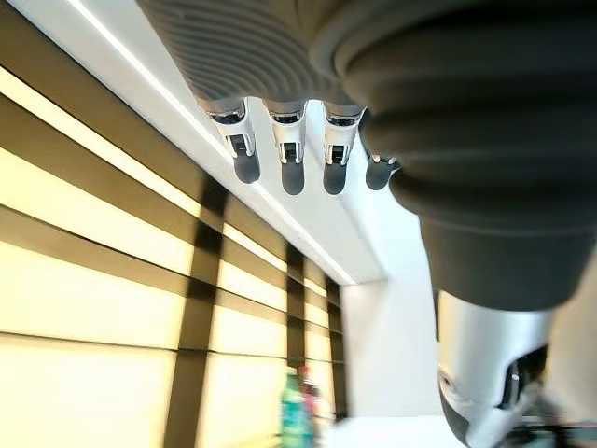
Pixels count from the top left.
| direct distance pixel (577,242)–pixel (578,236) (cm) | 0.4 |
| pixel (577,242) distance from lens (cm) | 8.7 |
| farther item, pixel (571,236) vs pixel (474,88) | pixel (571,236) |
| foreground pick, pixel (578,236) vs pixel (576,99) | pixel (576,99) |
